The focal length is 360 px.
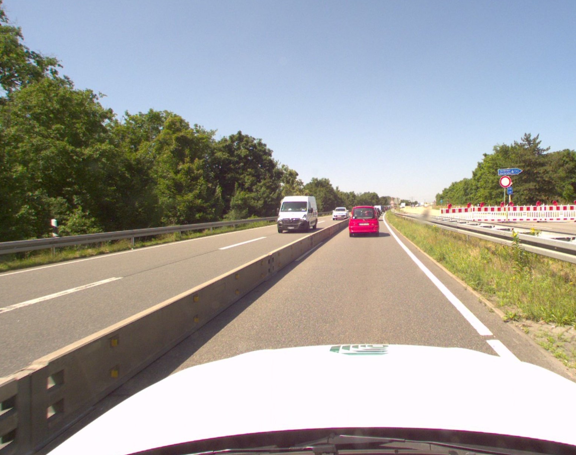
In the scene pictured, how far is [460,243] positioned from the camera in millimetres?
10484

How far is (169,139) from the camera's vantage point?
35.2m

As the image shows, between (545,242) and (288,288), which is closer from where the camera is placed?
(545,242)

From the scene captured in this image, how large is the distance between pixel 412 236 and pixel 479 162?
2445 inches

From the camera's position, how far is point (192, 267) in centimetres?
1047

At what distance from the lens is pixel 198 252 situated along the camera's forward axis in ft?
47.4

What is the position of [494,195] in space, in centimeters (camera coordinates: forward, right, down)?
(5365, 3373, -502)

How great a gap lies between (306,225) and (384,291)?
18.1 meters

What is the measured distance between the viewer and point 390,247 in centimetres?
1344

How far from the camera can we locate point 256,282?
291 inches

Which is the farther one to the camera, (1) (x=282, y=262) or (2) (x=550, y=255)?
(1) (x=282, y=262)

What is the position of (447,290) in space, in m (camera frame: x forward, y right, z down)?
(6.12, 2.87, 1.12)

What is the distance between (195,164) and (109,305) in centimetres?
2913

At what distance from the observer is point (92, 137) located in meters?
22.9

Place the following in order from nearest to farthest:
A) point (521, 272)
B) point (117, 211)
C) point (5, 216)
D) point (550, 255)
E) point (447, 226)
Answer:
point (550, 255), point (521, 272), point (447, 226), point (5, 216), point (117, 211)

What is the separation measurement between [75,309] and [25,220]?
622 inches

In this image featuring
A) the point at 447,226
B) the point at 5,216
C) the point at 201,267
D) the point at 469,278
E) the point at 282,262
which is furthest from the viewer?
the point at 5,216

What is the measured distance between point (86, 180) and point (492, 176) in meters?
56.4

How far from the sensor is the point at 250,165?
185 feet

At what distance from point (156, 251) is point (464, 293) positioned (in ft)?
40.4

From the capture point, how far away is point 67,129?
868 inches

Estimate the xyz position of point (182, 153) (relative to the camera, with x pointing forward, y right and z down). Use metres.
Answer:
(34.77, -9.13, -6.65)

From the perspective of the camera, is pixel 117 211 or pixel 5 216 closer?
pixel 5 216
